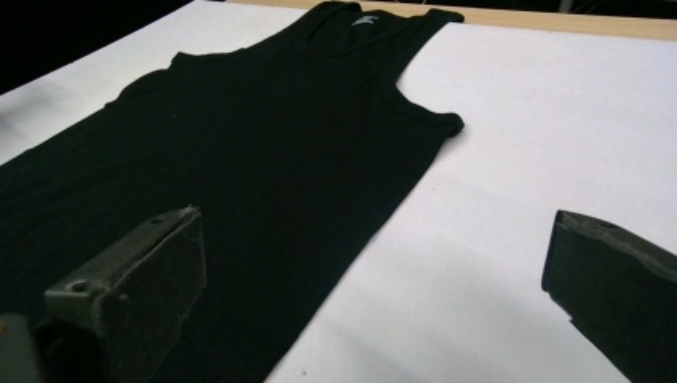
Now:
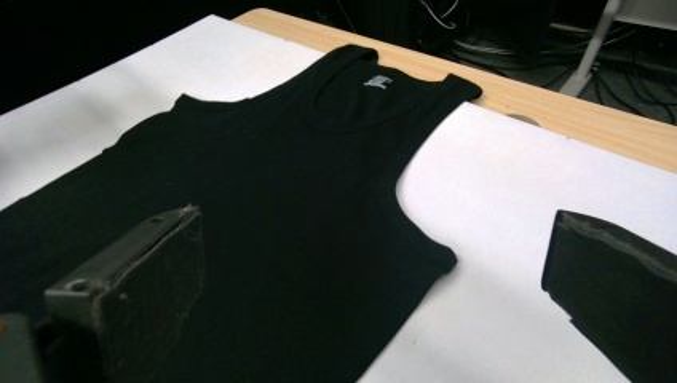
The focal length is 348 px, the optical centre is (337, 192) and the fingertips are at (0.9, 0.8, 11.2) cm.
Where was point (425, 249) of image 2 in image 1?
[431, 120]
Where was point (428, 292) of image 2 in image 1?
[440, 151]
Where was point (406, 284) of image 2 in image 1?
[419, 147]
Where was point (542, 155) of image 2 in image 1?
[529, 46]
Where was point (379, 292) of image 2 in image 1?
[393, 157]
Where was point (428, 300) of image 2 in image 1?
[442, 157]
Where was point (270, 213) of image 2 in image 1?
[277, 120]
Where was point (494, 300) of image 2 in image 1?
[503, 147]
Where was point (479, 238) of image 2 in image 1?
[481, 107]
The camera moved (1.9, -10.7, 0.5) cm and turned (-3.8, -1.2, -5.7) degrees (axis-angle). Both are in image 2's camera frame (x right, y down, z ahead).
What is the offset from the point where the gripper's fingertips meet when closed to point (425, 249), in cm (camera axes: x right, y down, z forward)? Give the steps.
In image 1: (431, 120)
Lens distortion: small
With the camera's turn undone = (431, 120) rotated by (3.8, 1.2, 5.7) degrees = (448, 105)
Disparity in y = 105 - 249 = -144 px
Pixels from centre = 105 - 192 = -87 px
Depth = (focal length · move down - pixels from centre · move ahead) / disparity = (348 · (-10.7) - (-87) · 0.5) / (-144) = (-3723.6 - (-43.5)) / (-144) = -3680.1 / (-144) = 25.6 cm
Right of the camera = (x - centre x) · depth / focal length = (425 - 337) · 25.6 / 348 = 6.5 cm
Down from the camera = (y - centre y) · depth / focal length = (249 - 192) · 25.6 / 348 = 4.2 cm
From the fingertips = (right, down, depth) - fingertips = (6.5, 4.2, 25.6) - (0.9, 0.8, 11.2) = (5.6, 3.4, 14.4) cm
Between the fingers? no
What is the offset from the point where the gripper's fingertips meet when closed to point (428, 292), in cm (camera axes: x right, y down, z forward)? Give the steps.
In image 1: (440, 151)
Lens distortion: small
With the camera's turn undone = (440, 151) rotated by (3.8, 1.2, 5.7) degrees = (454, 138)
Disparity in y = 138 - 292 = -154 px
Pixels from centre = 138 - 192 = -54 px
Depth = (focal length · move down - pixels from centre · move ahead) / disparity = (348 · (-10.7) - (-54) · 0.5) / (-154) = (-3723.6 - (-27)) / (-154) = -3696.6 / (-154) = 24.0 cm
Right of the camera = (x - centre x) · depth / focal length = (428 - 337) · 24.0 / 348 = 6.3 cm
Down from the camera = (y - centre y) · depth / focal length = (292 - 192) · 24.0 / 348 = 6.9 cm
From the fingertips = (right, down, depth) - fingertips = (6.3, 6.9, 24.0) - (0.9, 0.8, 11.2) = (5.4, 6.1, 12.8) cm
Between the fingers? no
